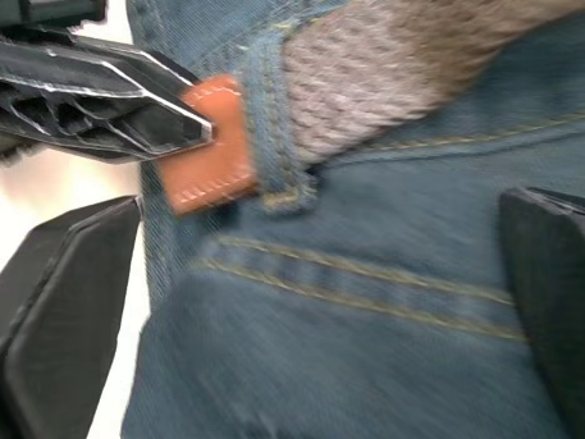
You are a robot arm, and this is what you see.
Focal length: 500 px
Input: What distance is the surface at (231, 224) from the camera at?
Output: Around 136 mm
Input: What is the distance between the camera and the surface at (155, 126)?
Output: Around 127 mm
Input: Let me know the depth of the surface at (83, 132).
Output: Around 132 mm
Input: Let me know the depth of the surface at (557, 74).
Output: Around 96 mm
